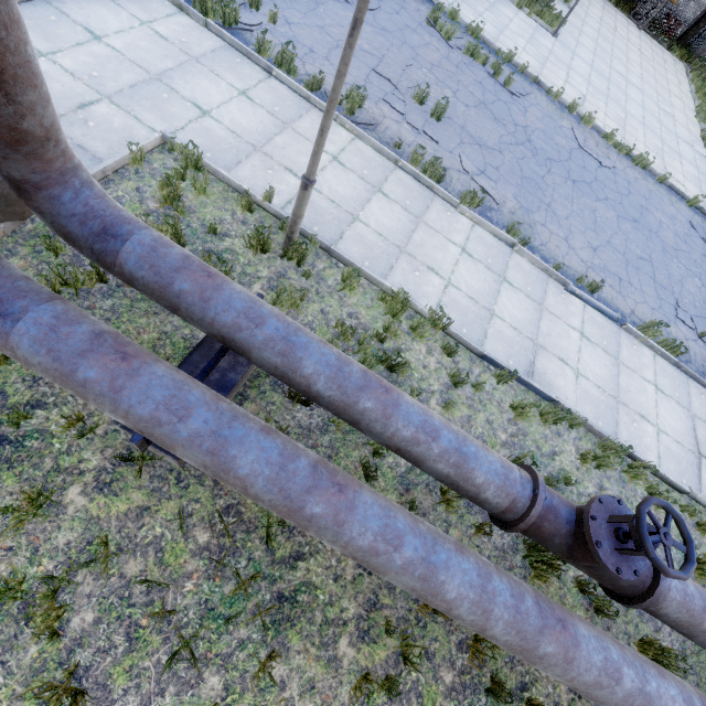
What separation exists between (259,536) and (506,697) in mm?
3281

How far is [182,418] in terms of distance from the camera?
8.84ft

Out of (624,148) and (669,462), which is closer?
(669,462)

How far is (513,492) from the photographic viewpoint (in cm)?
351

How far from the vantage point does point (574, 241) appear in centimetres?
864

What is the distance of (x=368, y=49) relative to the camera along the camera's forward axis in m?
8.88

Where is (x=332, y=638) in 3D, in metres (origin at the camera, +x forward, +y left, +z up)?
(3.54, 0.20, -2.86)

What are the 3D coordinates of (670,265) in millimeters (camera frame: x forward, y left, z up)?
(10070, -9048, 2502)

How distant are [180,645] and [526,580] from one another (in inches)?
159

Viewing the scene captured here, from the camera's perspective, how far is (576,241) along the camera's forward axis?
8680 mm

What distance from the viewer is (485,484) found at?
3477mm

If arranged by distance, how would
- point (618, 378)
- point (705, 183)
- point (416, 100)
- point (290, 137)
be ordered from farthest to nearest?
point (705, 183), point (416, 100), point (618, 378), point (290, 137)

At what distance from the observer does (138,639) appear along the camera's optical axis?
3039 mm

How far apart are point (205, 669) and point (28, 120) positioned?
4.59 metres

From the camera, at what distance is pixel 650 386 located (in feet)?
23.9

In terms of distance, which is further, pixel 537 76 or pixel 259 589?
pixel 537 76

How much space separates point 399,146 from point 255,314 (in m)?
6.08

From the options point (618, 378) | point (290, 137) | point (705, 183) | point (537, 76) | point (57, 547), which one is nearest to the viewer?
point (57, 547)

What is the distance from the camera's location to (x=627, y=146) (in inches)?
482

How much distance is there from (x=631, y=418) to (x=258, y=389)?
270 inches

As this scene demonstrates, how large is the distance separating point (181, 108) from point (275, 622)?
23.9 feet

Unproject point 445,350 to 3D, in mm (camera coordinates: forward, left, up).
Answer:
(5590, -1459, 44)

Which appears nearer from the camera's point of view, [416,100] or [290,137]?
[290,137]
